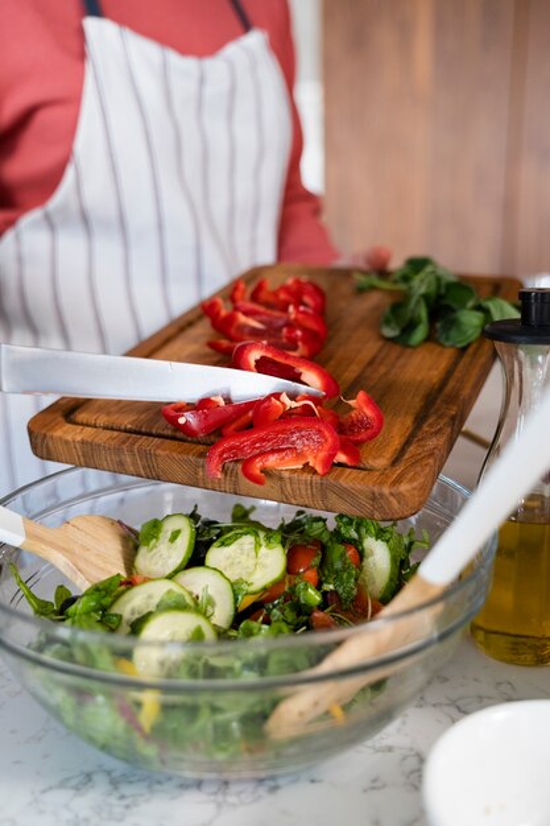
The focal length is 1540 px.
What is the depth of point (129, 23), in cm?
138.3
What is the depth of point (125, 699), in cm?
76.9
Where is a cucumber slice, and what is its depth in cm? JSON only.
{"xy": [147, 601], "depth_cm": 82.1}
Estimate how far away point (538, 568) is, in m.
0.881
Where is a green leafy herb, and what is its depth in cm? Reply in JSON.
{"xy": [434, 305], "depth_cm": 123.4}
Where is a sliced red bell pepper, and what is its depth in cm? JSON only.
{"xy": [277, 447], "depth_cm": 93.0}
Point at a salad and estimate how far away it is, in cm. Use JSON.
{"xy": [210, 615], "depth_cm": 83.3}
